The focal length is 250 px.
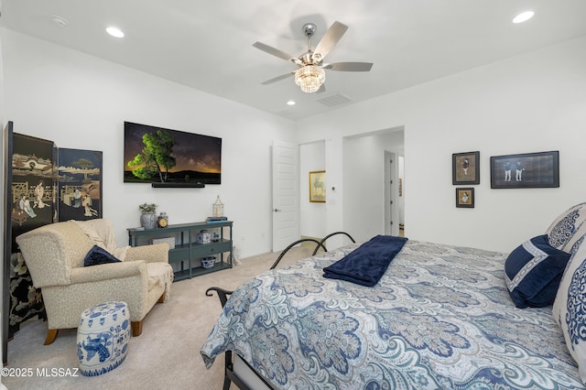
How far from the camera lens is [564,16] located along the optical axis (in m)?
2.42

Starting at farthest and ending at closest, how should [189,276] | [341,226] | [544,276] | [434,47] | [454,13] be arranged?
1. [341,226]
2. [189,276]
3. [434,47]
4. [454,13]
5. [544,276]

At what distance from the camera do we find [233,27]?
257 cm

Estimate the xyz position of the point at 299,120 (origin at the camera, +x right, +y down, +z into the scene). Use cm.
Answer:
(16, -172, 575)

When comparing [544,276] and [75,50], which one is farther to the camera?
[75,50]

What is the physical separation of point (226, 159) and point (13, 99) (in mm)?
2618

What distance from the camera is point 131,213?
3.49 metres

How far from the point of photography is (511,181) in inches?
126

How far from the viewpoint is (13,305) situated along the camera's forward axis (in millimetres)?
2186

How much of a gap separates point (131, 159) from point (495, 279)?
4.10 m

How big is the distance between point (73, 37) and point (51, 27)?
0.62 ft

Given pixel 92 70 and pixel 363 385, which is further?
pixel 92 70

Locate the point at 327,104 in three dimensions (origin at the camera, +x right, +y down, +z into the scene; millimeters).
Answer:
(656, -1723, 4777)

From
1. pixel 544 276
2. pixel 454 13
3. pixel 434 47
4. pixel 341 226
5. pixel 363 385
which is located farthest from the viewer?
pixel 341 226

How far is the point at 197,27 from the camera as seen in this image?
2.57 m

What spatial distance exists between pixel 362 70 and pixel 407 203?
94.0 inches

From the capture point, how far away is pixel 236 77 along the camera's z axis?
370 cm

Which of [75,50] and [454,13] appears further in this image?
[75,50]

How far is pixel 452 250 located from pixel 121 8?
3786 millimetres

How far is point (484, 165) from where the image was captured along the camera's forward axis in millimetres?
3406

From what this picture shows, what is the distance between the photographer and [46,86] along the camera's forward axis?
2846mm

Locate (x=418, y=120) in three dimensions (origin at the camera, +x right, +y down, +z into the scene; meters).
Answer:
(2.01, -1.19, 3.99)

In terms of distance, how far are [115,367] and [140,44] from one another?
322 cm
